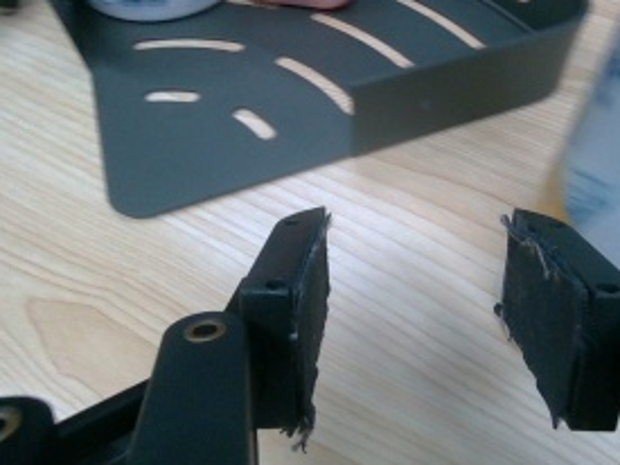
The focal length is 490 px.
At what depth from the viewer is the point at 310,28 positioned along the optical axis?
263 mm

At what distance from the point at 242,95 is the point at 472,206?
12.0 cm

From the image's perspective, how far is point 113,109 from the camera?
0.784ft

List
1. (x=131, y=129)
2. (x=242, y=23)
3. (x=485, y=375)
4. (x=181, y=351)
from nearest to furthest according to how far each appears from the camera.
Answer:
(x=181, y=351), (x=485, y=375), (x=131, y=129), (x=242, y=23)

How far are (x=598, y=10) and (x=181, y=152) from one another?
238mm

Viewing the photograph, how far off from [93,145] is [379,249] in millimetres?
137

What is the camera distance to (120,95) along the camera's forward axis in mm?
244

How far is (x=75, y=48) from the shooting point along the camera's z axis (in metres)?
0.242

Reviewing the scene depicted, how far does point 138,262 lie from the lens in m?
0.194

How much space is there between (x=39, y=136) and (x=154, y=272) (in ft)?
0.316

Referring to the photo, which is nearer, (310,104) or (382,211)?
(382,211)

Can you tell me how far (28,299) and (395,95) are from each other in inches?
6.14

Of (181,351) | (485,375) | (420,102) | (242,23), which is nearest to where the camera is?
(181,351)

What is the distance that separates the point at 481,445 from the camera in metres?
0.147

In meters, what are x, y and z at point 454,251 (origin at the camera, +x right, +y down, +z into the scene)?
(0.056, 0.007, 0.184)

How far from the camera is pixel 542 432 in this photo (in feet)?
0.481

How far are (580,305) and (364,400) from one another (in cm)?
10.1

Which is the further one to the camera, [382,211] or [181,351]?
[382,211]

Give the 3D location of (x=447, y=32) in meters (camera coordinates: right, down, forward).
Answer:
(0.073, -0.107, 0.253)

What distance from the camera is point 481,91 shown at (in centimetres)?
20.2

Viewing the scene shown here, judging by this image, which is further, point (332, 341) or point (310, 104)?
point (310, 104)

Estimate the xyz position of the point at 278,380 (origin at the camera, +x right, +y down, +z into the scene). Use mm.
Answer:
(-5, 24, 80)

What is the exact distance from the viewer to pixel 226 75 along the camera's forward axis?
9.70 inches
